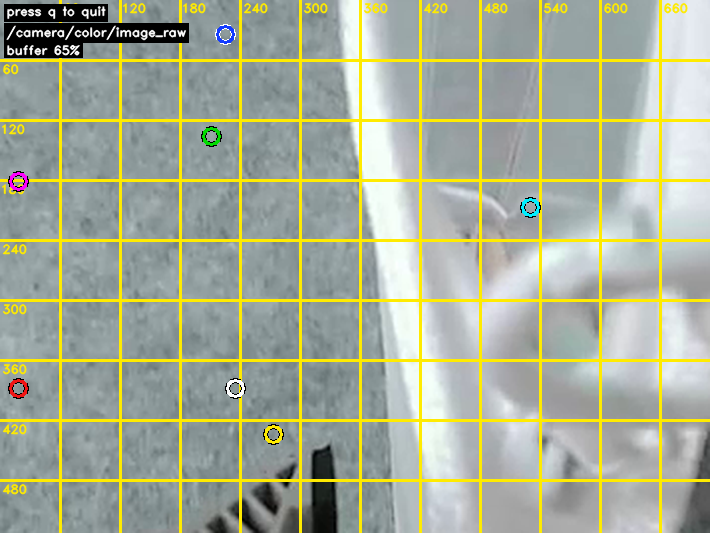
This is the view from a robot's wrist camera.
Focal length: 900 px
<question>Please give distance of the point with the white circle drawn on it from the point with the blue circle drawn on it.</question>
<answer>Approx. 0.139 m.</answer>
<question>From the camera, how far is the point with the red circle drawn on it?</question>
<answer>Approx. 0.302 m.</answer>
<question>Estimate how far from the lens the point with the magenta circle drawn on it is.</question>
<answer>Approx. 0.334 m.</answer>
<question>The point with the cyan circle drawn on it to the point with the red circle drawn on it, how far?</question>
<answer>Approx. 0.182 m.</answer>
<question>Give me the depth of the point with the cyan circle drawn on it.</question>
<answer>Approx. 0.308 m.</answer>
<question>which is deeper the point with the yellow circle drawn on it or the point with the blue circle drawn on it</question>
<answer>The point with the blue circle drawn on it.</answer>
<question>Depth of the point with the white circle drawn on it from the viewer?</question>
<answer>Approx. 0.295 m.</answer>
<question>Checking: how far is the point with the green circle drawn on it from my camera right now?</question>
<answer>Approx. 0.334 m.</answer>
